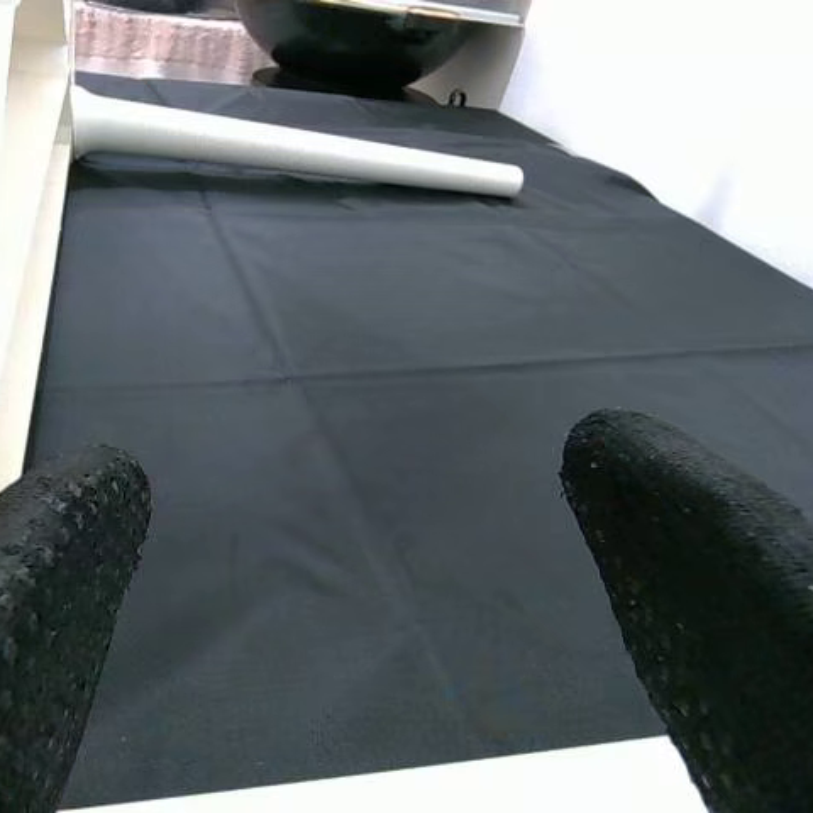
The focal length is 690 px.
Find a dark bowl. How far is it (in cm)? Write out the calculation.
Location: (346, 46)
Edges: (250, 32), (446, 60)
Apparent size = √((446 − 250)² + (60 − 32)²) = 198 px
True size ≈ 27.9 cm
Depth = focal length × true size ÷ apparent size = 690 × 27.9 ÷ 198 = 97.2 cm
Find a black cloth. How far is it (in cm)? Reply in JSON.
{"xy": [346, 373], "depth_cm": 34.7}
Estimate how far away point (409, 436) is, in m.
0.311
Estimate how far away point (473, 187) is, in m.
0.616
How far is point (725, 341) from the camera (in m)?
0.447
